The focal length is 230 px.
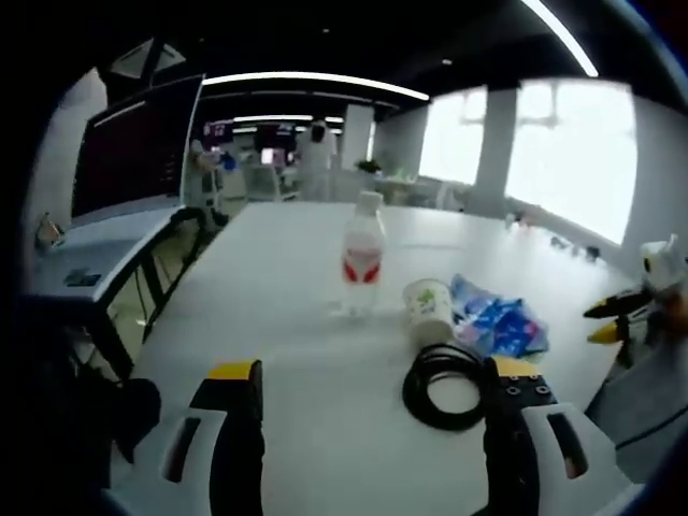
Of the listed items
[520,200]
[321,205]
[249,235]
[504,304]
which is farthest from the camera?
[520,200]

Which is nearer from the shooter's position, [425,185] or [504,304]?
[504,304]

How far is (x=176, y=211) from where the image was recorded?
245 millimetres

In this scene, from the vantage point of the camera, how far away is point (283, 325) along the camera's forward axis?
0.962 ft

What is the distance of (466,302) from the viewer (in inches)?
14.75

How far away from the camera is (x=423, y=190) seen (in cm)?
312.0

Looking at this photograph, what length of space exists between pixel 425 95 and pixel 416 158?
4.526ft

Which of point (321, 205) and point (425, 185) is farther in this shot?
point (425, 185)

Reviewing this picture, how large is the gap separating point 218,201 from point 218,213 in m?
0.170

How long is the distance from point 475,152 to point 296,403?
365.8cm

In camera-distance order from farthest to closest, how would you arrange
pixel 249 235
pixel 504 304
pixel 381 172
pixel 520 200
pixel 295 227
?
pixel 381 172, pixel 520 200, pixel 295 227, pixel 249 235, pixel 504 304

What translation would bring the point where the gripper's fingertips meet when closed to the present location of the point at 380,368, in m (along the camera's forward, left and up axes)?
(0.123, -0.019, -0.070)

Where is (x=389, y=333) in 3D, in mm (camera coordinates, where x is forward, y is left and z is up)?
(305, -33, -95)

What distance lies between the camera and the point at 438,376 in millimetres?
239

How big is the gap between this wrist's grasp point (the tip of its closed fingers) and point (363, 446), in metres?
0.116

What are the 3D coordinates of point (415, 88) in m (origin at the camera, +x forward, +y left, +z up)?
(3.500, -0.990, 3.526)

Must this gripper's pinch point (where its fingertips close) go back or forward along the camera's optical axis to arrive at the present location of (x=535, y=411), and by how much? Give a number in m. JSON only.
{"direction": "back", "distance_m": 0.076}

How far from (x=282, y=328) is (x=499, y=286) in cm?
46.6

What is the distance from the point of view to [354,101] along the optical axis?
4.494 metres

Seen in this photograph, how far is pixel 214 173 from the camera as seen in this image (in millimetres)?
2086

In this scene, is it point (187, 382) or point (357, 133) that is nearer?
point (187, 382)

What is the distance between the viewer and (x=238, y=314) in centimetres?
29.4

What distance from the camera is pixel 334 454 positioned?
146 millimetres

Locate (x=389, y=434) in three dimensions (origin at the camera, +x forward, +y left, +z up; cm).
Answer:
(17.0, -2.2, -15.9)

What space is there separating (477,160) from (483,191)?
0.535 meters

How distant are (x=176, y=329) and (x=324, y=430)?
0.248 m

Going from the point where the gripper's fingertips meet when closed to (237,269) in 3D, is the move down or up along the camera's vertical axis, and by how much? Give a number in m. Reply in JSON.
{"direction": "up", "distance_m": 0.041}
